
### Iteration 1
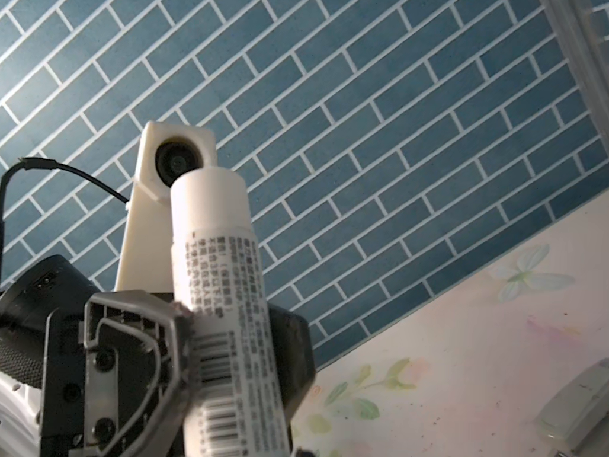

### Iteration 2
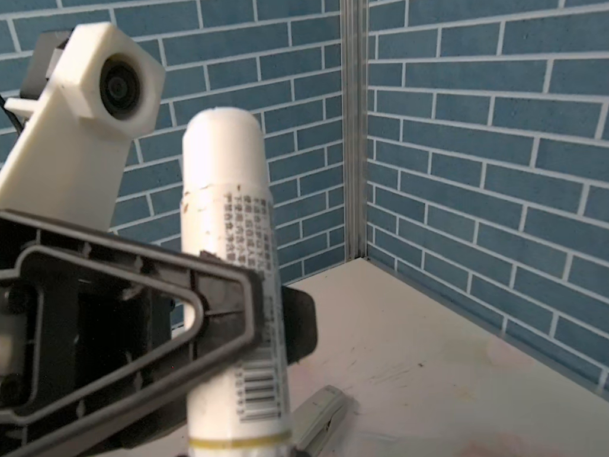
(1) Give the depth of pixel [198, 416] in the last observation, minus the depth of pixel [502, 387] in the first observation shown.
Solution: -38.9 cm
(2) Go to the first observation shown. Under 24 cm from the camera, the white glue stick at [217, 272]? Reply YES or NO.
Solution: YES
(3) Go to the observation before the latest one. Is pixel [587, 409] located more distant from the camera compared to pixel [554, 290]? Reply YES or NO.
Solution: NO
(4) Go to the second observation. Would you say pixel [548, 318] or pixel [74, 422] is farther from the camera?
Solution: Pixel [548, 318]
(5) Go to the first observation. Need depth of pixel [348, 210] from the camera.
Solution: 68.0 cm
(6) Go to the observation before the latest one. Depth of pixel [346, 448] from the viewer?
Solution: 51.0 cm
